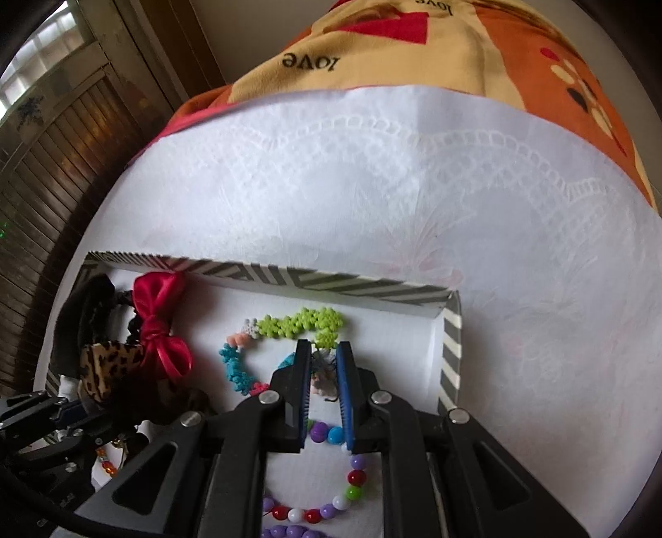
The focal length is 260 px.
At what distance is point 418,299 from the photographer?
11.5cm

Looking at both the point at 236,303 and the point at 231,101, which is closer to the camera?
the point at 236,303

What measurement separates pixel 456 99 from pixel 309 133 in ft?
0.350

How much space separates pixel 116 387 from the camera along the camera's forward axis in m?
0.107

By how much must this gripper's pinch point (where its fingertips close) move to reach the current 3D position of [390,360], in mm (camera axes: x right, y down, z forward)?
(36, 5, -2)

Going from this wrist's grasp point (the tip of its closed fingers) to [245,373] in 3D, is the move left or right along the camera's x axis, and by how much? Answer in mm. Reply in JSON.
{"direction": "left", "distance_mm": 44}

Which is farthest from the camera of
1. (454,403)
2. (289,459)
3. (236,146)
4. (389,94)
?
(236,146)

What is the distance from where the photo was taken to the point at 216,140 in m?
0.186

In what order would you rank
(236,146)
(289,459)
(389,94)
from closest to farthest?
(289,459) → (389,94) → (236,146)

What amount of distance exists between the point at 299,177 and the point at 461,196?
0.101 m

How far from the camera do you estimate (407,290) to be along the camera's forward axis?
110 mm

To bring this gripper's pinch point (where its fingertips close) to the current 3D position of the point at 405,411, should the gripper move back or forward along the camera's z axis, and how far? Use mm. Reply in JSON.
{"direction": "back", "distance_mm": 59}

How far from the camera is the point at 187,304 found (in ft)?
0.548

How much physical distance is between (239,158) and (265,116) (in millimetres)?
43

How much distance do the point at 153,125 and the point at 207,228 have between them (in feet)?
1.524

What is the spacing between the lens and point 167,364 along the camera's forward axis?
0.406 feet

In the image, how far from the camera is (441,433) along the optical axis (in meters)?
0.062

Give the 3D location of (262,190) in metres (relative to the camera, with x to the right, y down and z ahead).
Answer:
(-0.040, -0.063, 0.163)

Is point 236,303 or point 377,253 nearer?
point 377,253

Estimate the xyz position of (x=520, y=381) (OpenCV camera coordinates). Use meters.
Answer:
(0.117, 0.058, 0.105)

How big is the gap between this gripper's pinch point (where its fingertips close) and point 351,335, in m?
0.019

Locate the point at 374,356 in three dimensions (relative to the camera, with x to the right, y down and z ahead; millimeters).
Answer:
(29, 40, 130)

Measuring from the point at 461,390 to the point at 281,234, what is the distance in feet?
0.458

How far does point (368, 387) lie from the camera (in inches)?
3.45

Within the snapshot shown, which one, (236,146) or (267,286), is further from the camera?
(236,146)

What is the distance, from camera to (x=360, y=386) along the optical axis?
8.6cm

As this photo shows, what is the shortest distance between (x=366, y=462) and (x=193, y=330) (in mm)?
136
